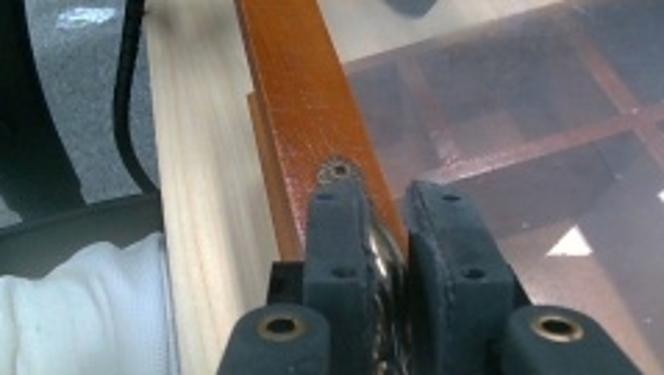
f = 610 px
| the spot at [540, 270] camera depth | 14.9 cm. |
| camera depth of the spot at [79, 79] | 147.3 cm. |
| the spot at [395, 148] camera depth | 16.6 cm. |
| sensor-to-spot at [432, 40] distance | 19.5 cm. |
| the spot at [70, 126] z distance from camera | 137.7 cm. |
